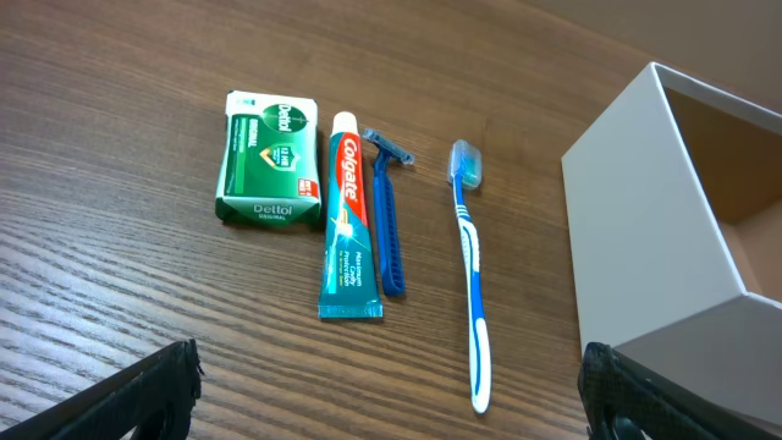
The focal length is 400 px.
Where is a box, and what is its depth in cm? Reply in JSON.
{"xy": [672, 165], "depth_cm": 21.6}
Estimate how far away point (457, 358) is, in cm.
21.8
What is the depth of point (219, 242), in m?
0.217
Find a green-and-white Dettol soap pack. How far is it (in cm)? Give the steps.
Position in the image: (266, 183)
Edge pixels: (223, 155), (317, 163)
Apparent size = sqrt((317 - 223)^2 + (163 - 155)^2) = 94 px
Real size: about 5.2 cm
Distance = focal length * real size / apparent size = 400 * 5.2 / 94 = 22.1 cm
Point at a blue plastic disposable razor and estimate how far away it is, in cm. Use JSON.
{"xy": [392, 275], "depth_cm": 22.9}
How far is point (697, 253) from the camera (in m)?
0.185
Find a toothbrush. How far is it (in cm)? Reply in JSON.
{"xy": [466, 166], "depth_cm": 29.3}
